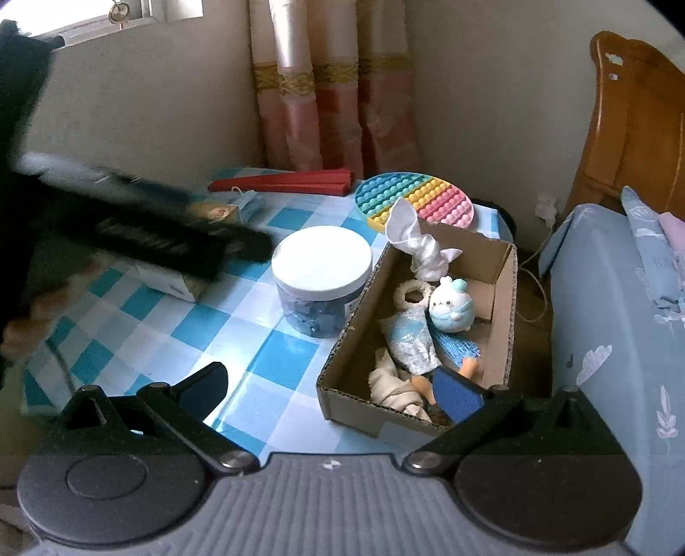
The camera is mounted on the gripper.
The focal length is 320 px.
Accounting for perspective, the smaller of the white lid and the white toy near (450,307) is the white toy.
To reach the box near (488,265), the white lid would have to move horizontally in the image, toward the right.
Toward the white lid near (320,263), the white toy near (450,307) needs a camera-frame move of 119 millimetres to the left, 40 millimetres up and 14 millimetres forward.
